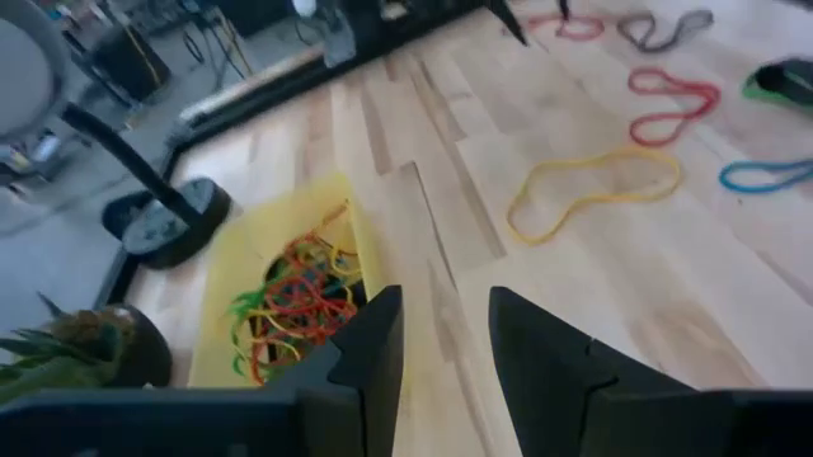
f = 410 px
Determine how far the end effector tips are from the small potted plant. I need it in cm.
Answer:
The separation between the fingertips and the small potted plant measures 29.9 centimetres.
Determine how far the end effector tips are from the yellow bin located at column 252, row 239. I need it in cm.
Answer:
The separation between the fingertips and the yellow bin measures 29.8 centimetres.
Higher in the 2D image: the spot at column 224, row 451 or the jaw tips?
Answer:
In the 2D image, the jaw tips appear higher than the spot at column 224, row 451.
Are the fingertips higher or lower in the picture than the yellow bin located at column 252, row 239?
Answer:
The fingertips are lower in the picture.
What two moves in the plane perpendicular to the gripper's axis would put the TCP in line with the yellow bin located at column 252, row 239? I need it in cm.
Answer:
Aligning the claw with the yellow bin located at column 252, row 239 in the gripper frame takes 15.2 centimetres left and 7.5 centimetres down.
